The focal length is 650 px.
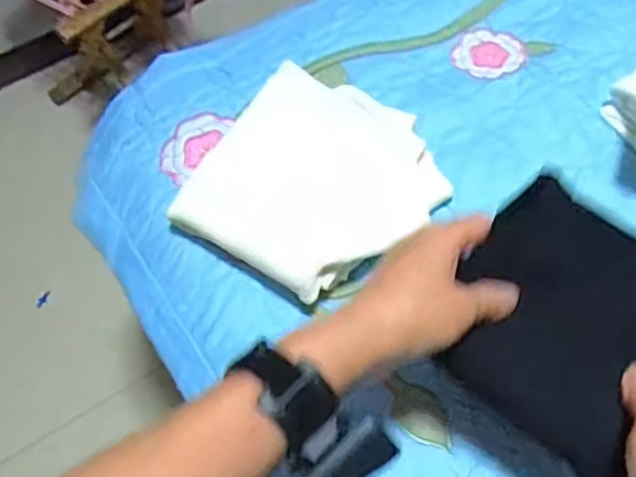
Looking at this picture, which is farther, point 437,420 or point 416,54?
point 416,54

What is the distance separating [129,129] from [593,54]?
455mm

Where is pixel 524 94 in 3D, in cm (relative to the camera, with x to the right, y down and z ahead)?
(20.0, -13.2, 64.9)

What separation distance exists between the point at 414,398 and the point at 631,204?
0.841 feet

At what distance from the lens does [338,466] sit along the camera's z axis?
0.336m

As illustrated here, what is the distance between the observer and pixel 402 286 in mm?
367

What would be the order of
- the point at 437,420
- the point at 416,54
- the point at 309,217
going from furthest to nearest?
the point at 416,54
the point at 309,217
the point at 437,420

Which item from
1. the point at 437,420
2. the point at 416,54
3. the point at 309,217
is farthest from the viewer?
the point at 416,54

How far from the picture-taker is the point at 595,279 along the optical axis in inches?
15.99

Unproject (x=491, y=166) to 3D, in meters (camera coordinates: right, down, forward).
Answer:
(0.158, -0.060, 0.599)

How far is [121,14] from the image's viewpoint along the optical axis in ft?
4.387

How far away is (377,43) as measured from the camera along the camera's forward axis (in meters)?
0.706

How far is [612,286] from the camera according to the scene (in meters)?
0.400

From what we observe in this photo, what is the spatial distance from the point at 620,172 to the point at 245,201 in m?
0.324

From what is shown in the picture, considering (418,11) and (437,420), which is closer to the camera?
(437,420)

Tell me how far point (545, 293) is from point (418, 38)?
380mm

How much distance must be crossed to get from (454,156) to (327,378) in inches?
13.24

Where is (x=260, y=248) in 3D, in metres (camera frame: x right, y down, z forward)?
(-0.043, 0.012, 0.528)

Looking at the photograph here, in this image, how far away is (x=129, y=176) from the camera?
628mm

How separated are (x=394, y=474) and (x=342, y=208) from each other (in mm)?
220

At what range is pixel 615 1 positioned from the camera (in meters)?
0.718

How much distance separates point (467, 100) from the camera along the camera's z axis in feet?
2.122
